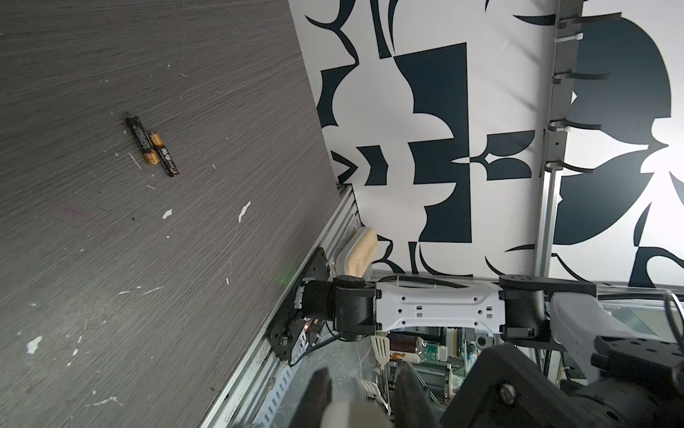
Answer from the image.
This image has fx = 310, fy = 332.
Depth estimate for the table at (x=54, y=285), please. 250 mm
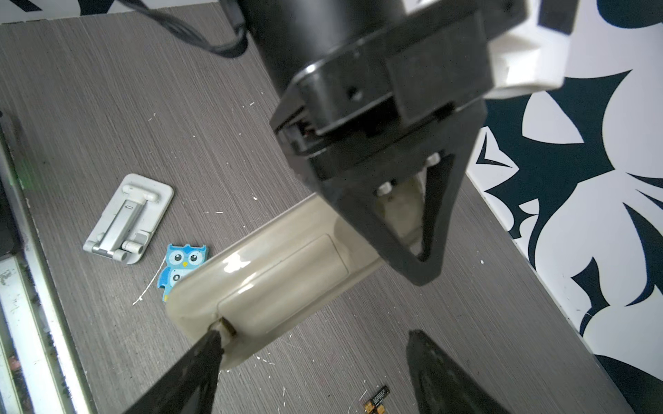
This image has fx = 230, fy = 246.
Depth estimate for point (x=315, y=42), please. 72 mm
